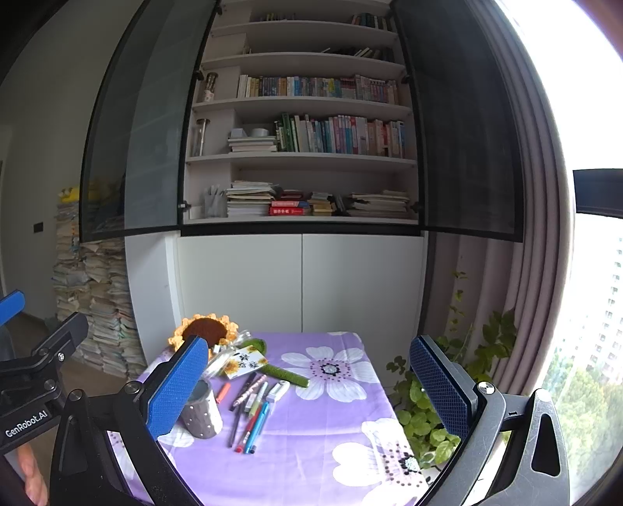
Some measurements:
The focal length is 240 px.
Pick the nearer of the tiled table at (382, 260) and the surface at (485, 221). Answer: I don't see the tiled table anywhere in the frame.
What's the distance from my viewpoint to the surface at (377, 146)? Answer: 1.012 m
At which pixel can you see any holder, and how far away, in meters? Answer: (200, 410), 0.301 m
